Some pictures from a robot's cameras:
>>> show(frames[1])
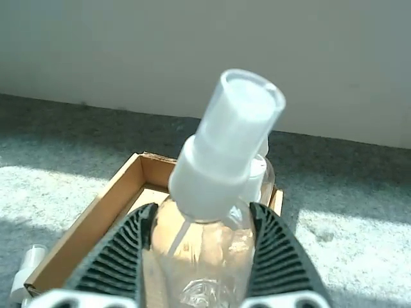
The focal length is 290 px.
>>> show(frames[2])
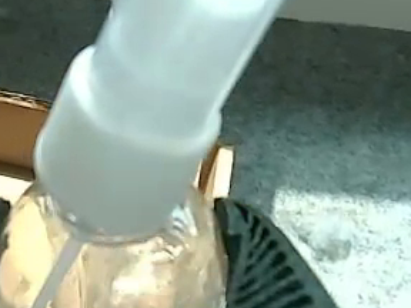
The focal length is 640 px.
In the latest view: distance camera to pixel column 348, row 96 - 37.0 cm
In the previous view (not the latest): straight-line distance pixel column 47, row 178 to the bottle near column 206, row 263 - 27.7 cm
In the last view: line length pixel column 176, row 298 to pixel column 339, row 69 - 29.6 cm
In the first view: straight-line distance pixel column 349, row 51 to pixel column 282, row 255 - 32.4 cm
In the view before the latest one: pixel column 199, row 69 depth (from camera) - 38.7 cm
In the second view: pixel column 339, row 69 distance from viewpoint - 38.7 cm
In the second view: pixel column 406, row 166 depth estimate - 33.7 cm
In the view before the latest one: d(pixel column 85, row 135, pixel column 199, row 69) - 17.7 cm
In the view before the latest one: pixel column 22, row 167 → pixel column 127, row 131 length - 13.0 cm
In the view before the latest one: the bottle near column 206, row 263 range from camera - 11.1 cm
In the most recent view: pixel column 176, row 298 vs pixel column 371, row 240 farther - Pixel column 371, row 240
